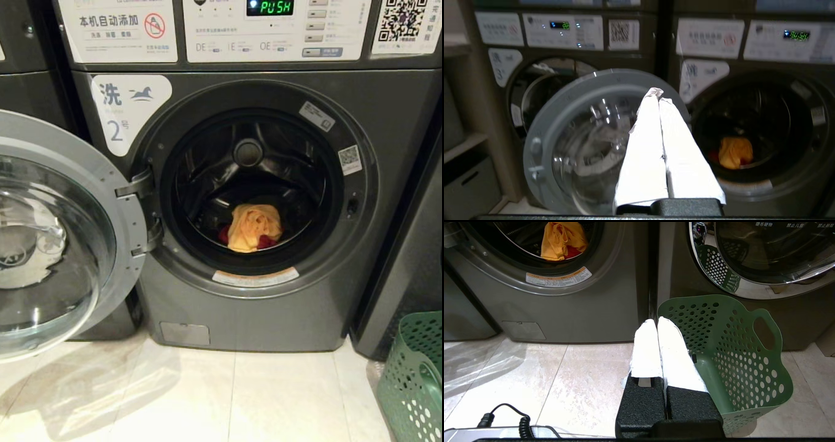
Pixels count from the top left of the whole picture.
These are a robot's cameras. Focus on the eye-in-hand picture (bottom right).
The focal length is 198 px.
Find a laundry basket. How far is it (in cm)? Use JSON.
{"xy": [737, 350], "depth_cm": 66.7}
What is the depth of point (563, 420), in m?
0.731
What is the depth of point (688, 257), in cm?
59.7
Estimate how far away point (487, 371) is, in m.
0.892
